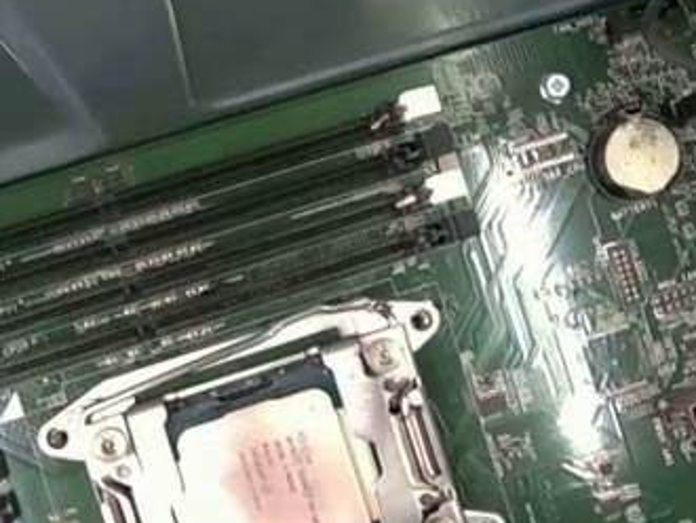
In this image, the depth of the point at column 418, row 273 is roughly 21 centimetres.
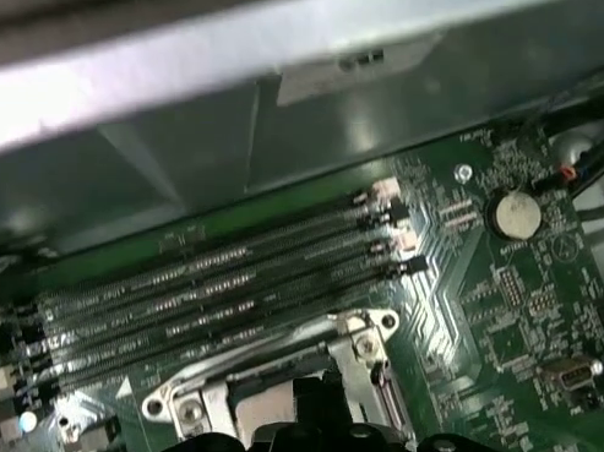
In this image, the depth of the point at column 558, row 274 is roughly 21 centimetres.
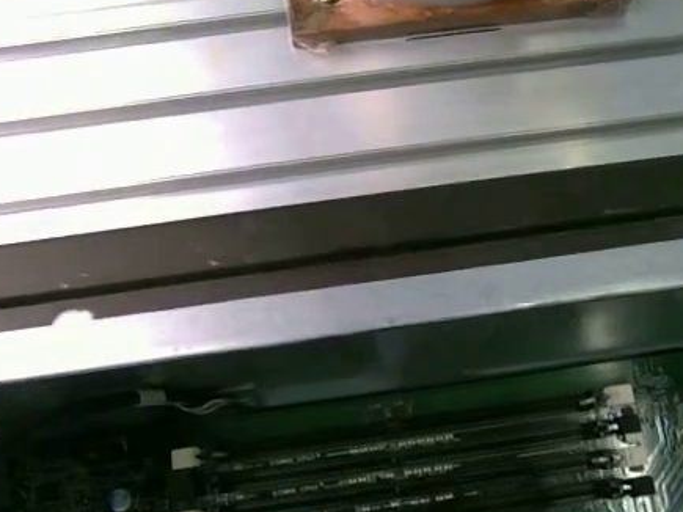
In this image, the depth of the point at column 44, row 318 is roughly 8 centimetres.
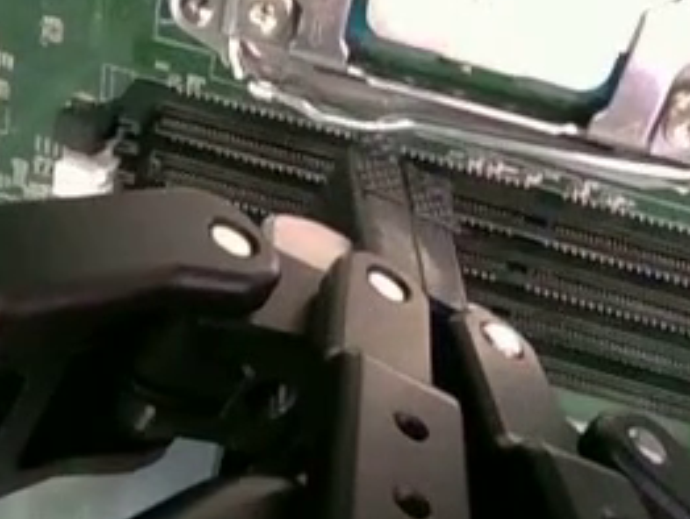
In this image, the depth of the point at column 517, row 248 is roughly 19 centimetres.
